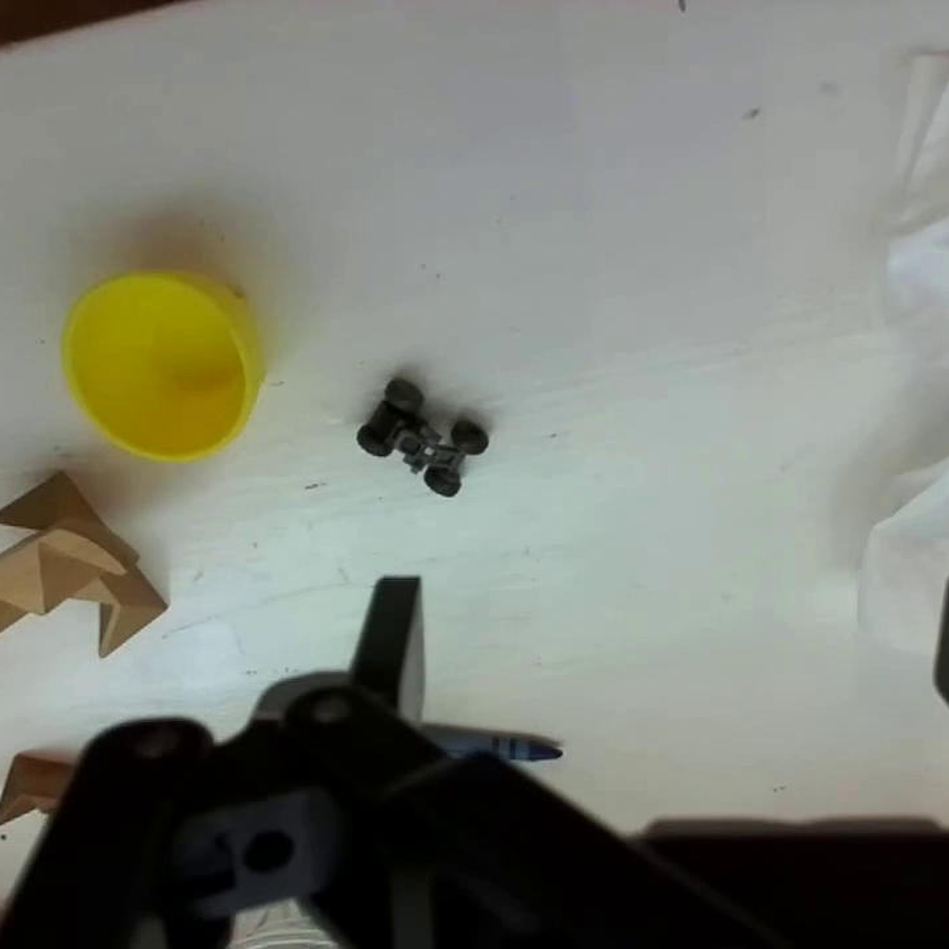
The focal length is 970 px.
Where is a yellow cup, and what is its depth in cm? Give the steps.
Pixel: (162, 357)
Endpoints: (63, 366), (262, 366)
Apparent size = 262 − 63 = 199 px
Physical size ≈ 6.3 cm
Depth = focal length × physical size ÷ apparent size = 970 × 6.3 ÷ 199 = 30.7 cm
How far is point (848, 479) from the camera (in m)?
0.325
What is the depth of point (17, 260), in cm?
32.2
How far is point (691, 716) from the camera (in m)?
0.370
